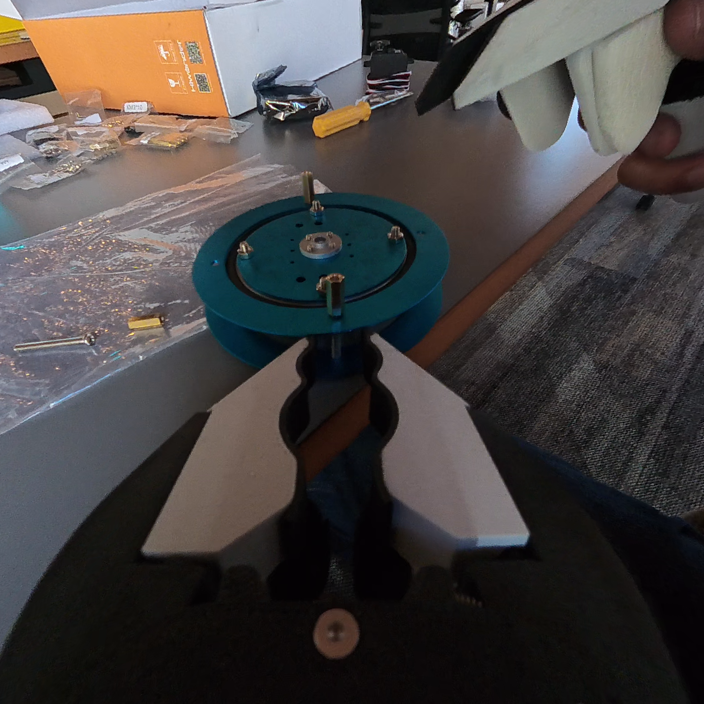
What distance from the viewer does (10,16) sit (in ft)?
1.533

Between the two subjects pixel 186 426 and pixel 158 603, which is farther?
pixel 186 426

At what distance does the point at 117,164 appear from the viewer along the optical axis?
350mm

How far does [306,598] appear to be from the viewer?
115mm

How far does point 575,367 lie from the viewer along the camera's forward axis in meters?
1.140

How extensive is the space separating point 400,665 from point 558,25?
16.8 centimetres

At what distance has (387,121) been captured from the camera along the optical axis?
392mm

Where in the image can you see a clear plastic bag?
(43, 289)

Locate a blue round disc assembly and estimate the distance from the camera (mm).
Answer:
(318, 265), 166 mm

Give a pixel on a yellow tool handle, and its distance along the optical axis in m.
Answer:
[342,117], 0.373 m

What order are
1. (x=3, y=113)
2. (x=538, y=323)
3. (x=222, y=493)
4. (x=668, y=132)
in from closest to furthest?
(x=222, y=493)
(x=668, y=132)
(x=3, y=113)
(x=538, y=323)

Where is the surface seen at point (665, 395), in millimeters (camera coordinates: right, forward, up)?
(870, 1054, -125)

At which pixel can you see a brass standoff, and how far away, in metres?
(147, 323), 0.184 metres

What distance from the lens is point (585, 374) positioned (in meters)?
1.120

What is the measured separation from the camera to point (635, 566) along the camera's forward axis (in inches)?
9.62

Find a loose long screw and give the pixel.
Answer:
(52, 342)

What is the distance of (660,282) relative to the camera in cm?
140.6

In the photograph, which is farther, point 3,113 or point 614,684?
point 3,113

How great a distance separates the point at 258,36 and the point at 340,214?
370mm

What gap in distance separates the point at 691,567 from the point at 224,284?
33.5 centimetres

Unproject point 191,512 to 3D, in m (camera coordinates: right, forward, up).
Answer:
(-0.030, 0.067, -0.030)

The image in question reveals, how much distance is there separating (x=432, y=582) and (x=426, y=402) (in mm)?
47
